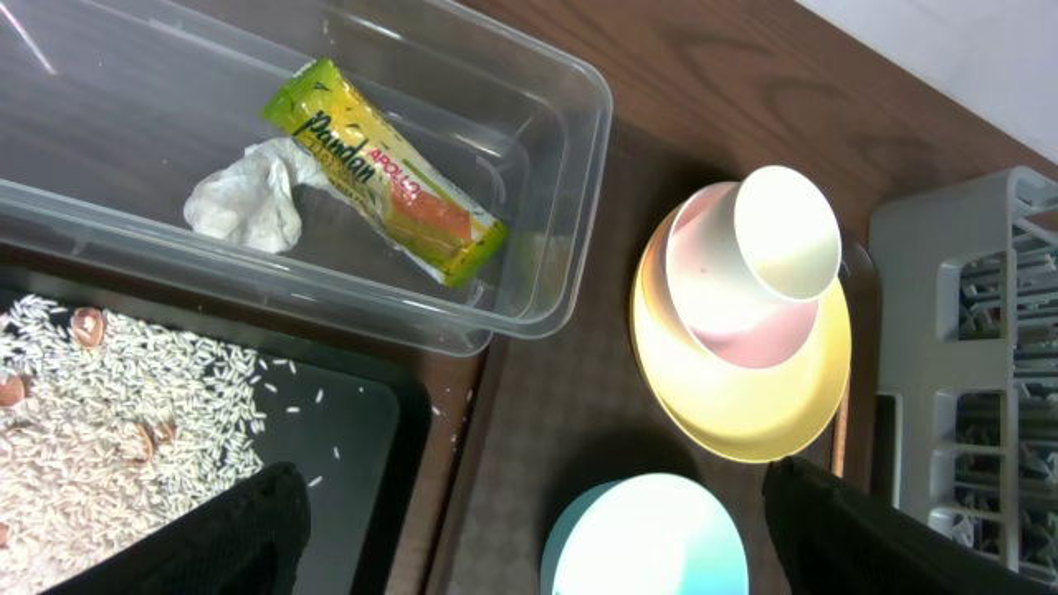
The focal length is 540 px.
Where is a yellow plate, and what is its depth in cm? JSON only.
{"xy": [754, 414], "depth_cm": 36.9}
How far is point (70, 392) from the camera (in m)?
0.241
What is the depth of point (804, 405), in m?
0.378
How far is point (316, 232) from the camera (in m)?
0.286
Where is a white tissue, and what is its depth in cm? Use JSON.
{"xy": [240, 209], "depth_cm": 24.7}
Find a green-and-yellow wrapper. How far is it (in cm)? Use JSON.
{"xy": [420, 212], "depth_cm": 29.4}
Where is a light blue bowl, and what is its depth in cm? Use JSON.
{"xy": [645, 536], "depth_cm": 32.1}
